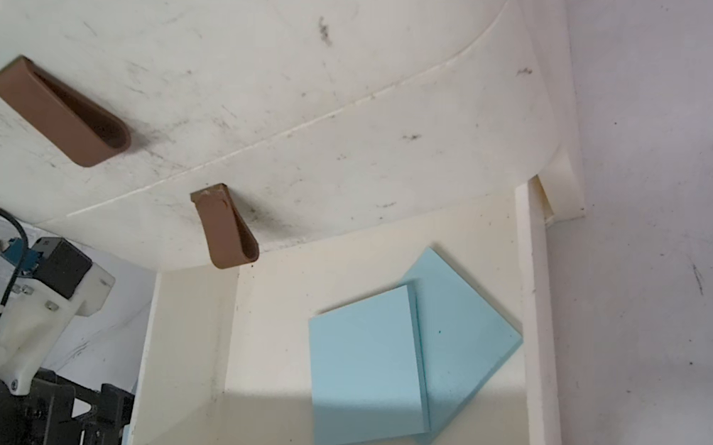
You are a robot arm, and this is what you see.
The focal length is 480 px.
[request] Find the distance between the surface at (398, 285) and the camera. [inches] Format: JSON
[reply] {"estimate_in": 11.4}
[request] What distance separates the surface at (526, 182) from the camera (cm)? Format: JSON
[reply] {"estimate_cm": 20.0}
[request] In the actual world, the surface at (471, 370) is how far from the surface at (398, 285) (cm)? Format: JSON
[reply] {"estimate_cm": 6.8}
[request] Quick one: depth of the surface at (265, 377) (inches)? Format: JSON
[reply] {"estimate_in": 12.7}
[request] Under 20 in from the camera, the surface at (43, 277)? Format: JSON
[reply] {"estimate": true}
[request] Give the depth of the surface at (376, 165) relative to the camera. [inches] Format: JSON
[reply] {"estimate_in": 7.4}
